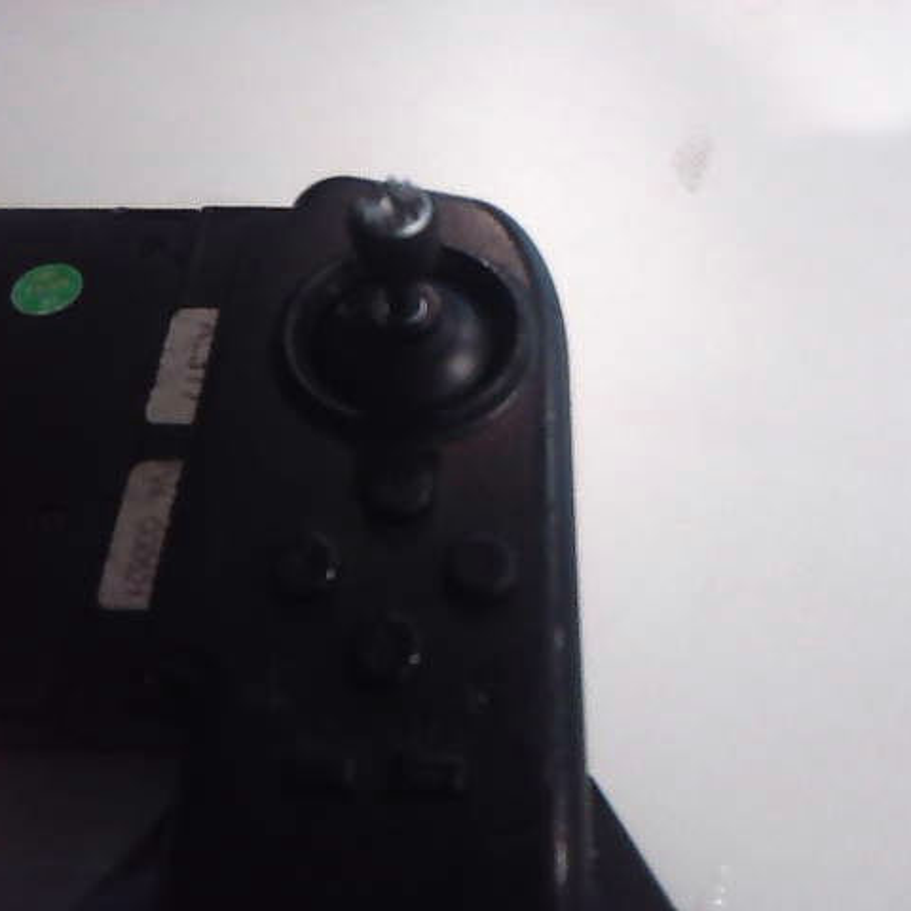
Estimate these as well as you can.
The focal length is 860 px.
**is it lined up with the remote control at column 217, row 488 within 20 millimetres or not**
nope

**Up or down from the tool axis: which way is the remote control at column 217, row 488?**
up

